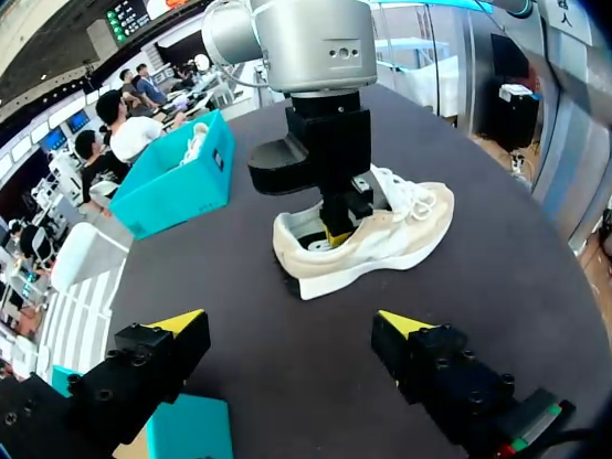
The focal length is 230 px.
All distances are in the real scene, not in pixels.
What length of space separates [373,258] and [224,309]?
0.240 metres

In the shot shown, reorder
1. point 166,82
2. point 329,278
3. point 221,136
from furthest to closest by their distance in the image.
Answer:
point 166,82, point 221,136, point 329,278

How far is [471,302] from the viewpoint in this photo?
0.252 m

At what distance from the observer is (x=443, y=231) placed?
0.298m

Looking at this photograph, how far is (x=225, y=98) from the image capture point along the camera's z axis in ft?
7.236

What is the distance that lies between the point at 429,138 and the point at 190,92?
302.0cm

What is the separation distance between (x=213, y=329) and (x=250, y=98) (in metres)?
2.553

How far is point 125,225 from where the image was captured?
48.5 centimetres

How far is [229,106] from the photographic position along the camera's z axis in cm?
222.3

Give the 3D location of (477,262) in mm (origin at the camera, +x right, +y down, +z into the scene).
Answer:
(264, 50, 285)

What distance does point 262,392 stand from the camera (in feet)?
0.811

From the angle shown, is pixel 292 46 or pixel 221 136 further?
pixel 221 136

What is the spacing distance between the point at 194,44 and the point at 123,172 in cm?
562.6

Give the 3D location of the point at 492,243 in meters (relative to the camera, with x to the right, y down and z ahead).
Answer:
(0.307, 0.024, 0.294)

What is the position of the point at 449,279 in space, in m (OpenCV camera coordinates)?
(0.206, 0.072, 0.285)

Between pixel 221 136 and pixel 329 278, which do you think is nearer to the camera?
pixel 329 278

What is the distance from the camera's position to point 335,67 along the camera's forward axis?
0.135 m

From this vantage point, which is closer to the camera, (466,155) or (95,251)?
(466,155)

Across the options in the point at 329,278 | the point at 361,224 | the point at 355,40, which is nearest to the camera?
the point at 355,40

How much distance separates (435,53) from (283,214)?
1.952 meters

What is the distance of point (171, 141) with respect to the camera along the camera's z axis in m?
0.697

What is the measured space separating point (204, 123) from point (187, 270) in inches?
20.82

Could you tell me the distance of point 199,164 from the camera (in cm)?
42.8
